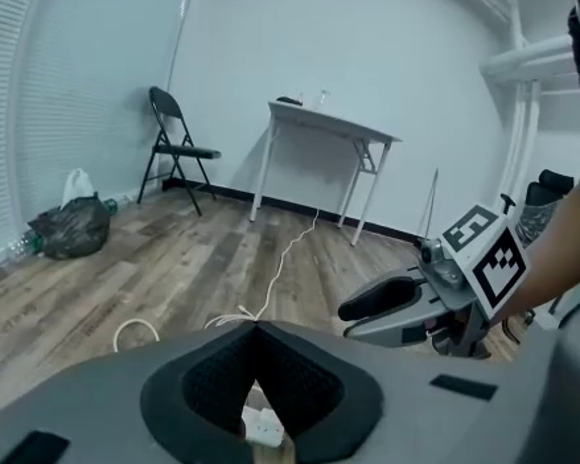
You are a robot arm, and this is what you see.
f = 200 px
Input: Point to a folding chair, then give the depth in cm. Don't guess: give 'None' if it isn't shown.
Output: x=176, y=152, 102.9 cm
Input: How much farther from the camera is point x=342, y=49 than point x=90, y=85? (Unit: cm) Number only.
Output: 79.2
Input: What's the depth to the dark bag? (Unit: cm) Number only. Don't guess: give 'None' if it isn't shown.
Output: 46.1
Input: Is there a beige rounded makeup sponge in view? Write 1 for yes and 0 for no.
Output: 0
